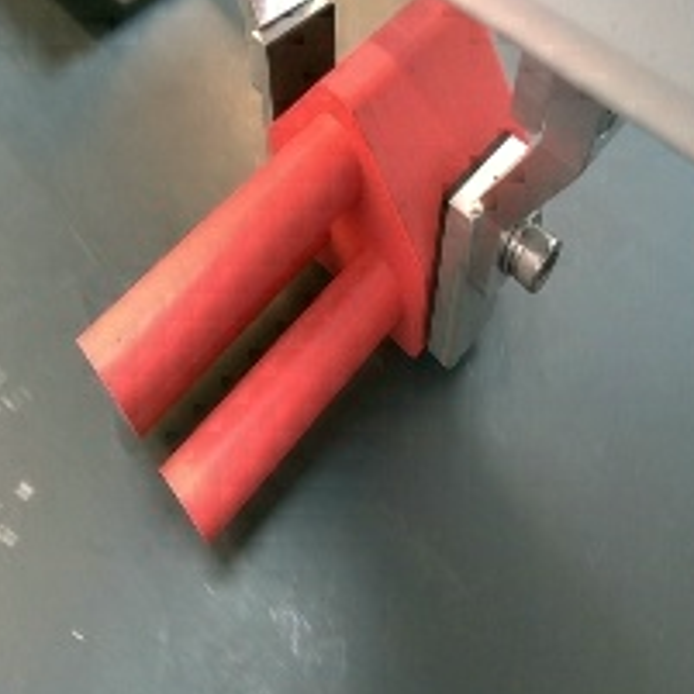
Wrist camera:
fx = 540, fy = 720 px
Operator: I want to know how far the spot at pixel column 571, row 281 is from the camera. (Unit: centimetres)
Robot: 15.6 centimetres
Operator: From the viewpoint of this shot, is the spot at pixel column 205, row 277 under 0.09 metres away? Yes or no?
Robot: no
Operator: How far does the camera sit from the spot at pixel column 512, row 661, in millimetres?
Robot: 116 millimetres
